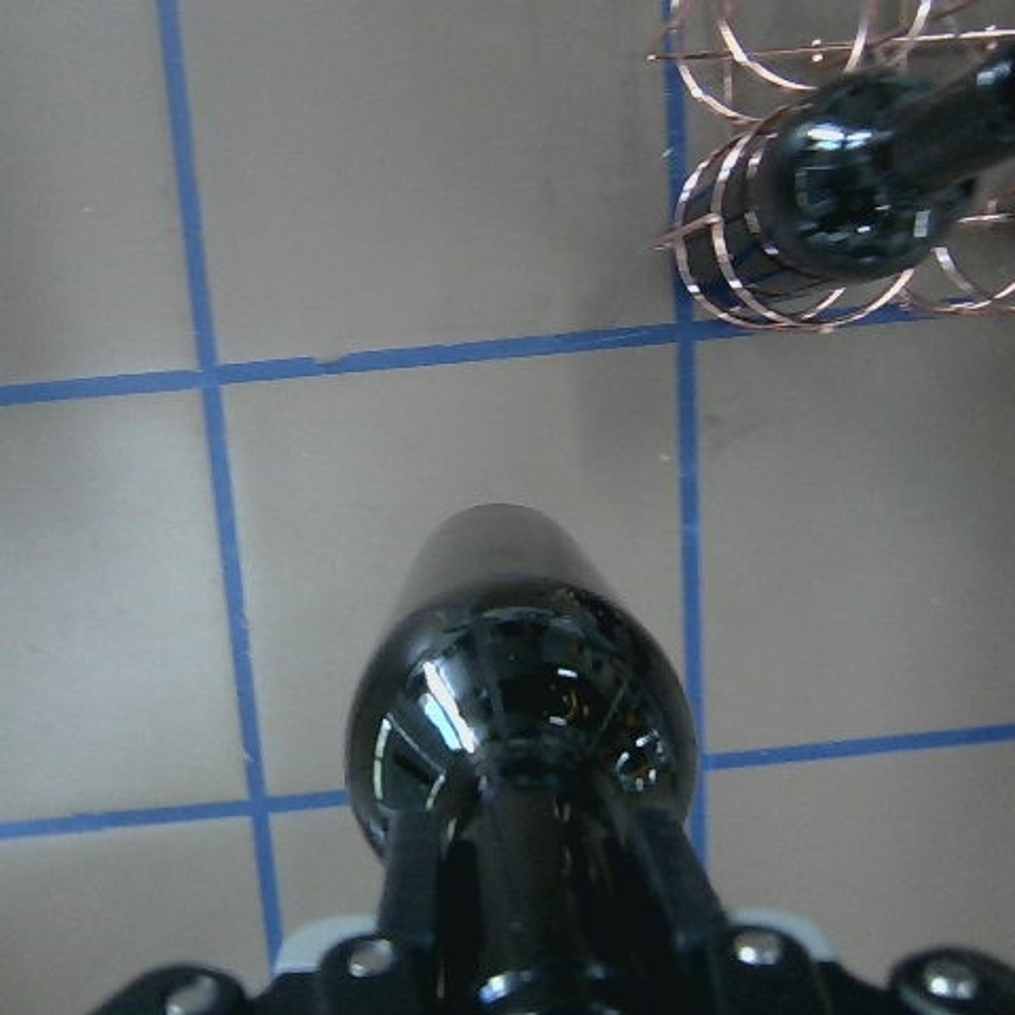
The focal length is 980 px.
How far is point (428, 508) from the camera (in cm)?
51.5
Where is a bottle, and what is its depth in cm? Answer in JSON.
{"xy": [840, 191], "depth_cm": 32.3}
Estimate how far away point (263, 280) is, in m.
0.491
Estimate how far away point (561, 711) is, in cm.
17.4
